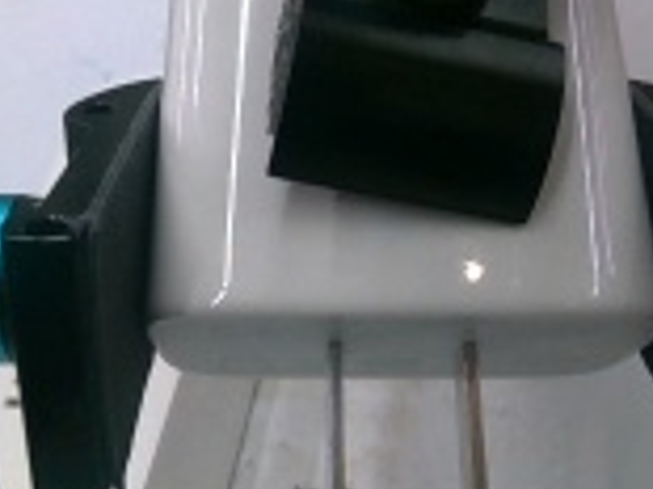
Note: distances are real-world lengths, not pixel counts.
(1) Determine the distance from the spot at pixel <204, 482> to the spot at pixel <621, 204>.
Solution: about 16.2cm
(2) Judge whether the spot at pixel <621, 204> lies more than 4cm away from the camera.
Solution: yes
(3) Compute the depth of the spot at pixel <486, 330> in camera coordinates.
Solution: about 9.0cm
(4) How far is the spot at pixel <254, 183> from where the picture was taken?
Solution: about 9.1cm
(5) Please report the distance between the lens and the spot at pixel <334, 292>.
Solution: about 8.7cm
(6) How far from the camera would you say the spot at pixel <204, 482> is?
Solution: about 22.9cm
